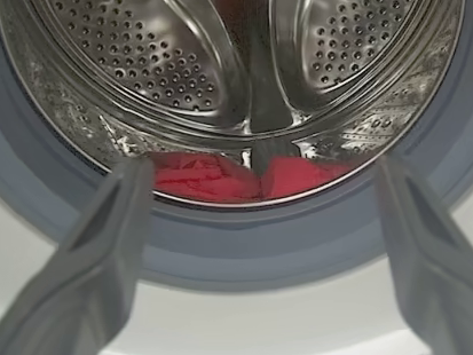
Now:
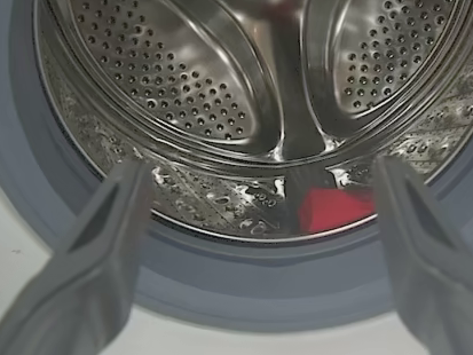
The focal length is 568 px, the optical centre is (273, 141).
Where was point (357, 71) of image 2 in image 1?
[326, 46]
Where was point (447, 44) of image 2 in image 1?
[414, 21]
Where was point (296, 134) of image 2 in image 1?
[263, 108]
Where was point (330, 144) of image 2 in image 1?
[297, 119]
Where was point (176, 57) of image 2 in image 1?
[146, 27]
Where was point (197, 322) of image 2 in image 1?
[153, 281]
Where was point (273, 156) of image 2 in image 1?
[240, 129]
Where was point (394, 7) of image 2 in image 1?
out of view
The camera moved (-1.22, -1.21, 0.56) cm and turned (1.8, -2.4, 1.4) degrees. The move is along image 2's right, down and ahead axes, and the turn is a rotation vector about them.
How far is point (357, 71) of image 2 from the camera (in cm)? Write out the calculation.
Match in image 1: (326, 46)
Lens distortion: small
Without the rotation = (326, 46) rotated by (-1.8, 2.4, -1.4) degrees = (348, 62)
Parallax in x = 348 − 357 = -9 px, too small to triangulate
Depth ≈ 71.3 cm
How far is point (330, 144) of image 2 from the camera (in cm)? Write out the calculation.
Match in image 1: (297, 119)
Lens distortion: small
Without the rotation = (297, 119) rotated by (-1.8, 2.4, -1.4) degrees = (321, 136)
Parallax in x = 321 − 330 = -9 px, too small to triangulate
Depth ≈ 75.8 cm
